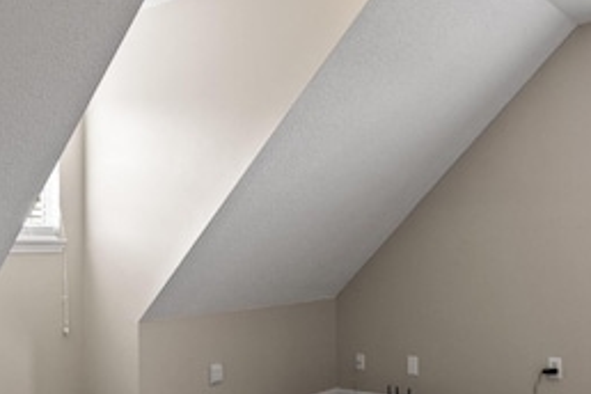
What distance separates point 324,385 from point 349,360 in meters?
0.24

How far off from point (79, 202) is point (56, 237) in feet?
0.75

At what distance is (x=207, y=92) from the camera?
351 cm

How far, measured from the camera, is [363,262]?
191 inches

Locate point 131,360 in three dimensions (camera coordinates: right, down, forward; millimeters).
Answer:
(-820, 841, 3791)

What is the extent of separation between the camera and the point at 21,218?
2.74 metres

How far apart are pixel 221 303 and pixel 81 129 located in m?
1.19

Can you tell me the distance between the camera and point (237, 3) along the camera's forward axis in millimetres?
3419

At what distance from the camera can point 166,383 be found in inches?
152

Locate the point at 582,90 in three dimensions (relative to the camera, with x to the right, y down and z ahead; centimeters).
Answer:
(158, -58, 398)

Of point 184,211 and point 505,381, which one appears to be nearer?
point 184,211

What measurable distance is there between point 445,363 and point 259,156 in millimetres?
2012

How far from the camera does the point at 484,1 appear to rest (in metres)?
3.39

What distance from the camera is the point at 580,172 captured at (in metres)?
3.97

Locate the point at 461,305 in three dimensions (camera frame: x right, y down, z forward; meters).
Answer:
(1.03, 0.67, 4.42)

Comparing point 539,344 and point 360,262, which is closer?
point 539,344

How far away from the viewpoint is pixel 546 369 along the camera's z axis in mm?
4037

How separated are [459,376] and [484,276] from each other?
2.14 ft

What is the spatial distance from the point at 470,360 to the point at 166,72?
2.41 meters

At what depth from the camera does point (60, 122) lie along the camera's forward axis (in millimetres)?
2430
